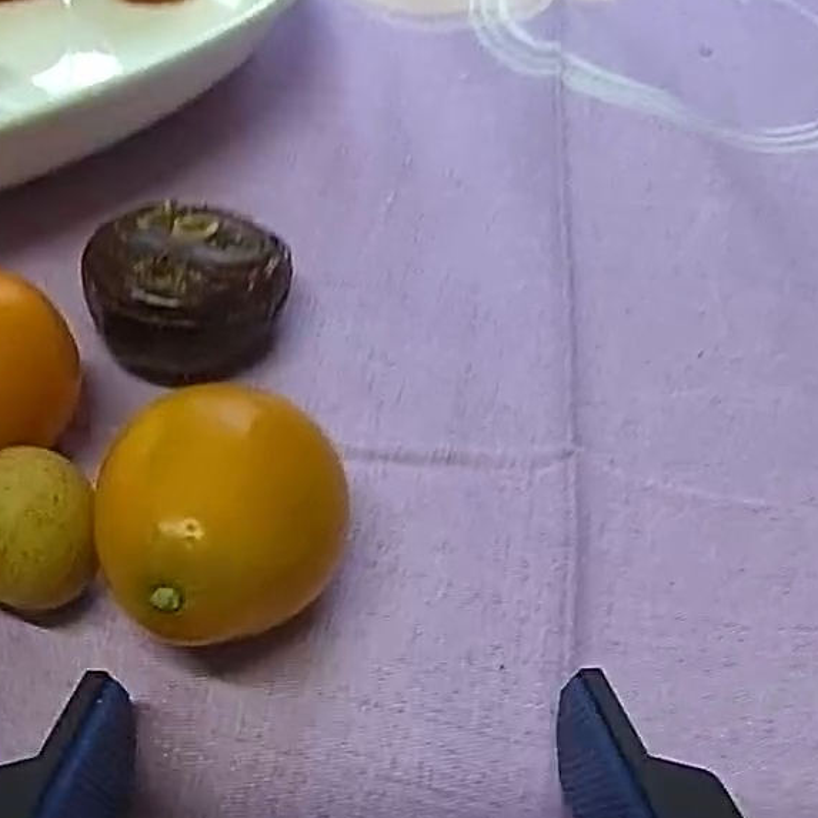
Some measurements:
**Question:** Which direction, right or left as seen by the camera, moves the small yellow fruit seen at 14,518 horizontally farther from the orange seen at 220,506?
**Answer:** left

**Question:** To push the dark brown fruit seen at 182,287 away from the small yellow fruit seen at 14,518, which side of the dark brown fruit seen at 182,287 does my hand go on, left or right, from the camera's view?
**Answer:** left

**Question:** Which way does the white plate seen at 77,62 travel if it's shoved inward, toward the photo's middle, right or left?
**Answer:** right

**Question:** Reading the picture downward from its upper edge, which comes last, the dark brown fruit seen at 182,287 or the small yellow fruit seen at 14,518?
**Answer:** the small yellow fruit

